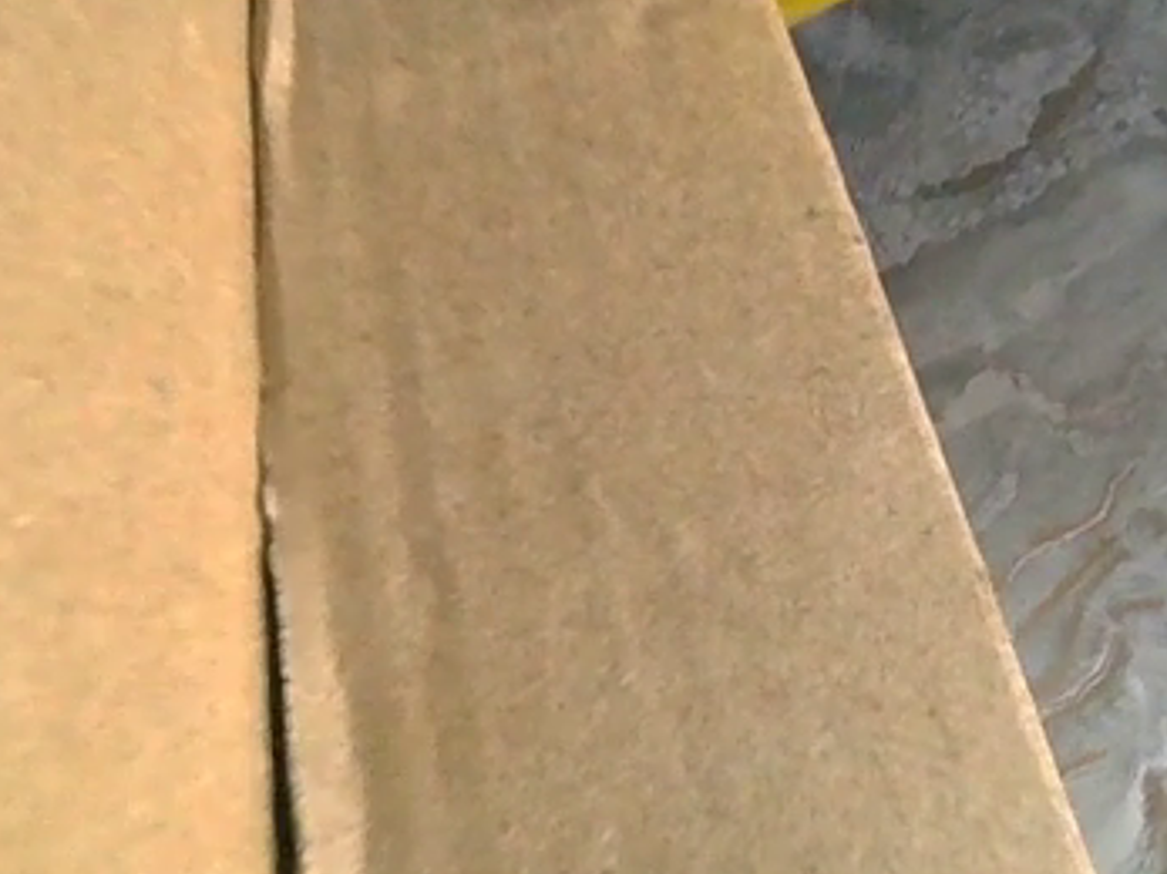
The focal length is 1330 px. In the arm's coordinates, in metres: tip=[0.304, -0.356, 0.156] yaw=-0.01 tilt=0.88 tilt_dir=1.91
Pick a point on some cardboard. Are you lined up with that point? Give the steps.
Cardboard: at (691, 838)
Where the gripper would land if it went straight down: (616, 824)
Error right in the image ≈ 0.012 m
Error up in the image ≈ -0.001 m
Image right, in the arm's axes = (cos(yaw), sin(yaw)) = (cos(-0.01), sin(-0.01)) = (1.000, -0.010)
Image up, in the arm's axes = (-sin(yaw), cos(yaw)) = (0.010, 1.000)
Move = error right × image right + error up × image up = 0.012 × (1.000, -0.010) + (-0.001) × (0.010, 1.000) = (0.012, -0.001) m
Goal = tip + move = (0.304, -0.356) + (0.012, -0.001) = (0.316, -0.357) m
Distance to move = √(0.012² + (-0.001)²) = 0.012 m
Lined up (within 0.02 m)? 0.012 < 0.02, so yes
